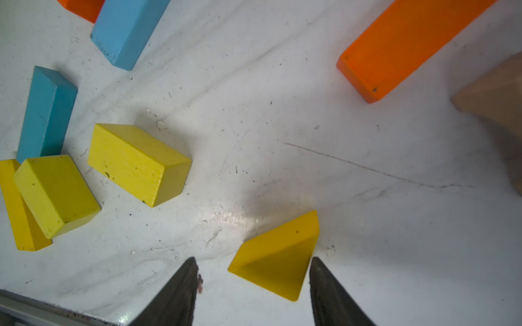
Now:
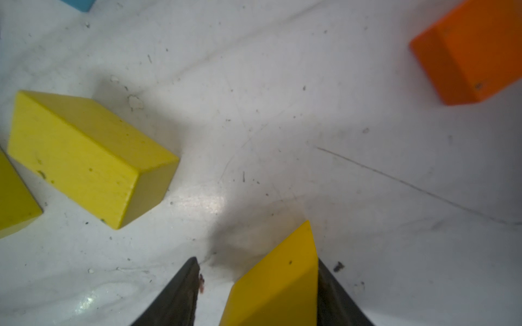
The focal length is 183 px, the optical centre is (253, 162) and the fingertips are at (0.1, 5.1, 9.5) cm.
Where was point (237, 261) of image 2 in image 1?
[237, 235]
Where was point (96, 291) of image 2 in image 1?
[136, 269]
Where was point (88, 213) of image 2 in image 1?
[133, 199]
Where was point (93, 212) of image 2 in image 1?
[137, 196]
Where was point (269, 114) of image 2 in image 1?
[249, 123]
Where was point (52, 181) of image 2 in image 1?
[113, 178]
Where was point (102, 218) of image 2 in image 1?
[143, 199]
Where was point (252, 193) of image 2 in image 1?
[243, 181]
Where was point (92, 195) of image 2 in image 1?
[137, 185]
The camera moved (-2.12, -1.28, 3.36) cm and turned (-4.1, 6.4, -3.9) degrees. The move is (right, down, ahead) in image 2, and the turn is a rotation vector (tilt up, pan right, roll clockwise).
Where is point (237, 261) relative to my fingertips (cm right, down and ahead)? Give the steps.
Match in image 1: (237, 235)
Lens distortion: small
Without the rotation = (237, 235) rotated by (4.1, -6.4, 3.9) degrees = (212, 219)
Disparity in y = 219 − 261 = -42 px
Pixels from centre = 219 − 162 = 57 px
Depth = (focal length × move down − pixels from centre × move ahead) ÷ disparity = (183 × (-1.28) − 57 × 3.36) ÷ (-42) = (-234.24 − 191.52) ÷ (-42) = -425.76 ÷ (-42) = 10.1 cm
Right of the camera ≈ -0.9 cm
Down from the camera ≈ 5.1 cm
Offset = (right, down, depth) − fingertips = (-0.9, 5.1, 10.1) − (0.1, 5.1, 9.5) = (-1.0, 0.0, 0.6) cm
Is that point where the fingertips would close? yes
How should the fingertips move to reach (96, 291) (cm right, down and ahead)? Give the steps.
Match in image 1: (136, 269)
Lens distortion: small
Without the rotation = (136, 269) rotated by (4.1, -6.4, 3.9) degrees = (103, 251)
Disparity in y = 251 − 291 = -40 px
Pixels from centre = 251 − 162 = 89 px
Depth = (focal length × move down − pixels from centre × move ahead) ÷ disparity = (183 × (-1.28) − 89 × 3.36) ÷ (-40) = (-234.24 − 299.04) ÷ (-40) = -533.28 ÷ (-40) = 13.3 cm
Right of the camera ≈ -11.5 cm
Down from the camera ≈ 8.8 cm
Offset = (right, down, depth) − fingertips = (-11.5, 8.8, 13.3) − (0.1, 5.1, 9.5) = (-11.6, 3.7, 3.8) cm
Is that point where the fingertips would close? no
